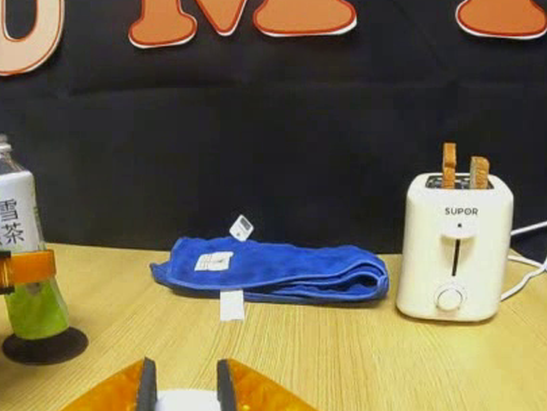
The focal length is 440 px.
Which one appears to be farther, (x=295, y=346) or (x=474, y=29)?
(x=474, y=29)

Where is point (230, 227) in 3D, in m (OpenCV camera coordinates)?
(-0.070, 0.042, 0.704)

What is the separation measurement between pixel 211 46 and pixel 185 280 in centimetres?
39.4

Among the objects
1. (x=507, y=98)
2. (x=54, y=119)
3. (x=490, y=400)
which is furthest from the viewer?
(x=54, y=119)

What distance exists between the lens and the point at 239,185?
678mm

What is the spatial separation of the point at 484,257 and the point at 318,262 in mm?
238

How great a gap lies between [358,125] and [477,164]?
0.205 m

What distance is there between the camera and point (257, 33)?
593 mm

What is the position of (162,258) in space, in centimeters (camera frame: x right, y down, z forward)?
(-18.2, 10.3, 69.9)

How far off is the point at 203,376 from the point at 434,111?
0.485 metres

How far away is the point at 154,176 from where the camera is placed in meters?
0.697

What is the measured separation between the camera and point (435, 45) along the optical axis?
1.784 ft

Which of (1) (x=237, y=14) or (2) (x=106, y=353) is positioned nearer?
(2) (x=106, y=353)

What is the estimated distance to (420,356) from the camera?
0.383 metres

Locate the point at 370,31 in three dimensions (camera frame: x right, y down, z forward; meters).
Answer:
(0.149, -0.272, 0.559)

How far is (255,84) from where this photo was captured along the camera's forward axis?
0.619 metres

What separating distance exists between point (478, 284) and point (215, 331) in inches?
11.33

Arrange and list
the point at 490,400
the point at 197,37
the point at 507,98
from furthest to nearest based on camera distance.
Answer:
the point at 197,37 → the point at 507,98 → the point at 490,400

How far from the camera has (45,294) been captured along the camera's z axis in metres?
0.346

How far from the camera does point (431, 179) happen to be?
1.855 ft

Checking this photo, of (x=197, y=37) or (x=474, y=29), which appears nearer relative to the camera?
(x=474, y=29)

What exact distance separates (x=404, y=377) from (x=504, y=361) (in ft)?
0.342

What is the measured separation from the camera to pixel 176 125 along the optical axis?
663 mm
